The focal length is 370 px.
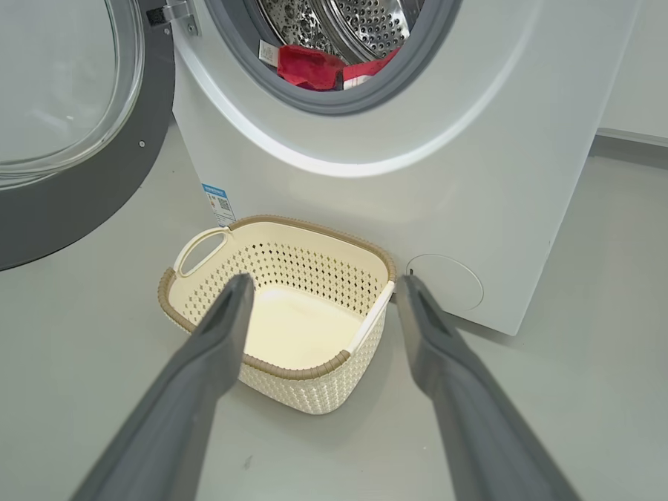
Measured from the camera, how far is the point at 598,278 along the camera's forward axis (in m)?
0.62

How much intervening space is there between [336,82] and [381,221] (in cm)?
19.7

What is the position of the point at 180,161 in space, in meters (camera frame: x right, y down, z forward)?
(-0.492, -0.286, 1.155)

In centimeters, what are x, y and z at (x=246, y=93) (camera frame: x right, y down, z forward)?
(-12.8, -22.8, 53.6)

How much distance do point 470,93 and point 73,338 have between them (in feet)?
2.38

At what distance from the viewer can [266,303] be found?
2.093ft

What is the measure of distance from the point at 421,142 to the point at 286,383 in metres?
0.33

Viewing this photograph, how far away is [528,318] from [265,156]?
47.9 cm

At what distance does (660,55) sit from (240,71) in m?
0.83

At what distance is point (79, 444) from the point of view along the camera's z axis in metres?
0.45

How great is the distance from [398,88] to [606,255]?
0.51 m

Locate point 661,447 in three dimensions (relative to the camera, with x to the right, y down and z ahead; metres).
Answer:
(0.379, 0.227, 0.407)

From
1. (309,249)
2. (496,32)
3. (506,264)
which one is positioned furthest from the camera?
(309,249)

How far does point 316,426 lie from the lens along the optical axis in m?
0.46

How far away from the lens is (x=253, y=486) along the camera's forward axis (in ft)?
1.33

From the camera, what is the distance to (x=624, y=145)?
0.95 meters

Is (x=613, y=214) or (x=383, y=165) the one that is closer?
(x=383, y=165)

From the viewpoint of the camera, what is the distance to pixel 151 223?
0.89 metres

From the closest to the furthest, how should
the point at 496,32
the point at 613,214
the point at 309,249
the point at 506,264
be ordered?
the point at 496,32 < the point at 506,264 < the point at 309,249 < the point at 613,214

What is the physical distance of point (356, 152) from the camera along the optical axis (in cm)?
49.9

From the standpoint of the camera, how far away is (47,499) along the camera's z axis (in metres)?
0.40

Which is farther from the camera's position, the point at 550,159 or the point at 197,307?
the point at 197,307
